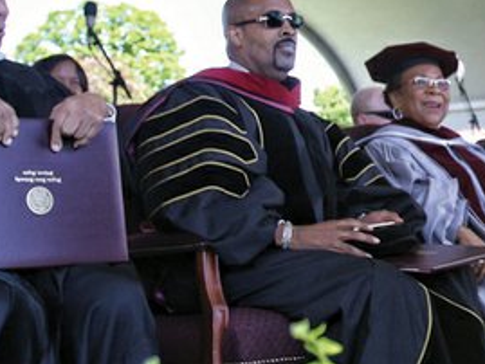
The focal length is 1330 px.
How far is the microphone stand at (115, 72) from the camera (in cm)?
558.4
